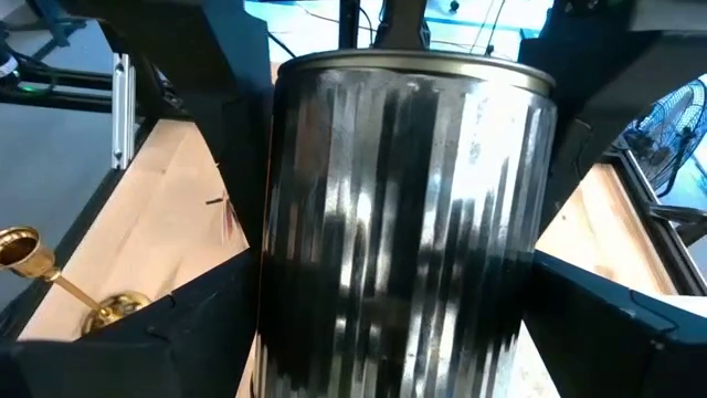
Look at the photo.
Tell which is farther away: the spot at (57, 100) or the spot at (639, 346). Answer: The spot at (57, 100), I'd say.
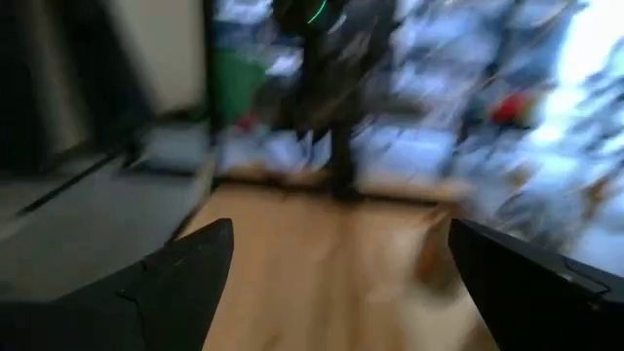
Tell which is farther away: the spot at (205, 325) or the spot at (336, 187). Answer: The spot at (336, 187), I'd say.
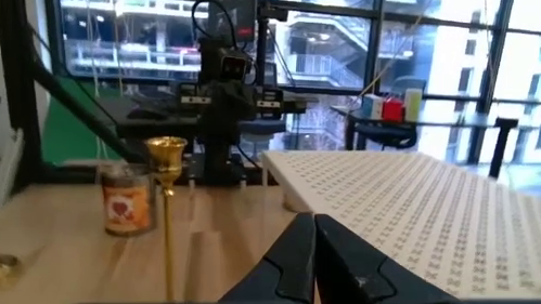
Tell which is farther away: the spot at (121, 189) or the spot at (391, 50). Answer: The spot at (391, 50), I'd say.
